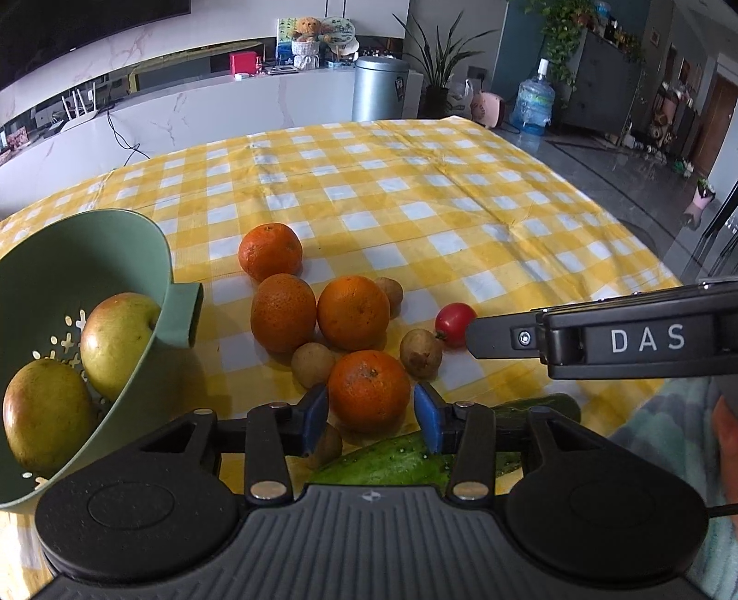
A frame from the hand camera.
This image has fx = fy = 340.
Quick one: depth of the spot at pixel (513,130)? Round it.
2.0 m.
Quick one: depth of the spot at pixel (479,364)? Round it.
0.2 m.
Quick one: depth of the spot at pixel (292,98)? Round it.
1.4 m.
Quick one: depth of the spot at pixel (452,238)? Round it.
0.3 m.
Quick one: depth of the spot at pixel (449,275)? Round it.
0.3 m.
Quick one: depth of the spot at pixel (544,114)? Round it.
1.9 m.
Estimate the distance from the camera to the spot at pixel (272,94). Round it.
1.4 m.
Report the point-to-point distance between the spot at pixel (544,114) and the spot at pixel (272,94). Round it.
1.8 m.
